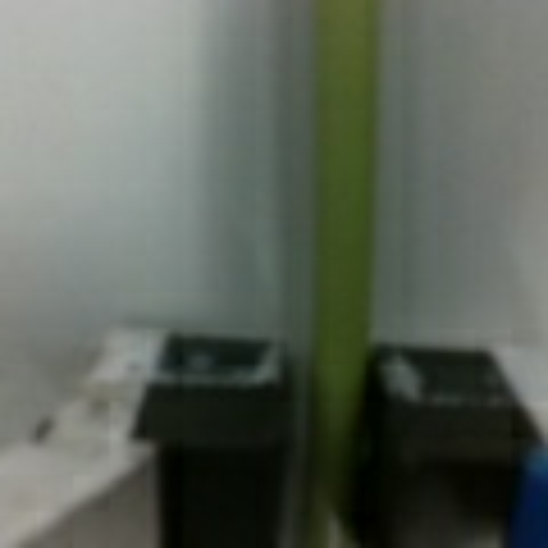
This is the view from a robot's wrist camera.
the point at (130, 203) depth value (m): 0.064
